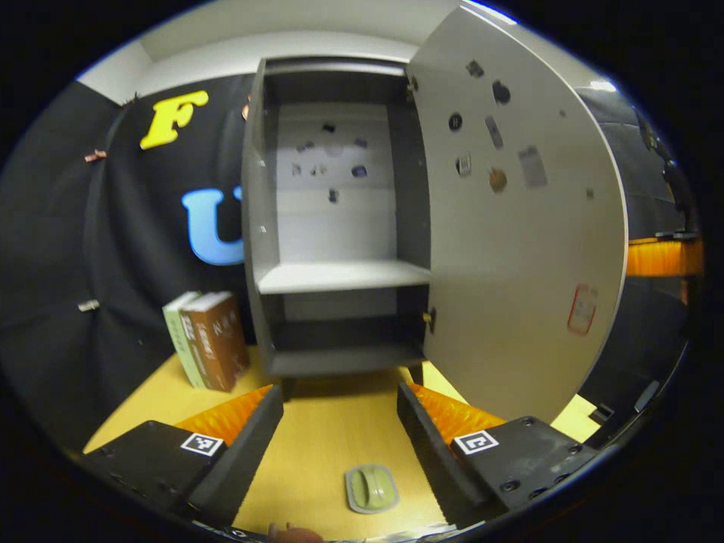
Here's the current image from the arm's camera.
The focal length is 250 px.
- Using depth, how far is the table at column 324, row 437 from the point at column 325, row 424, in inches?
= 1.5
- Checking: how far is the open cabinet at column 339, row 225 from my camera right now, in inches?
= 28.1
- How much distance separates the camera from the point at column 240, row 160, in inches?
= 29.4
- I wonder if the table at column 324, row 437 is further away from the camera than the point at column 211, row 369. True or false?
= False.
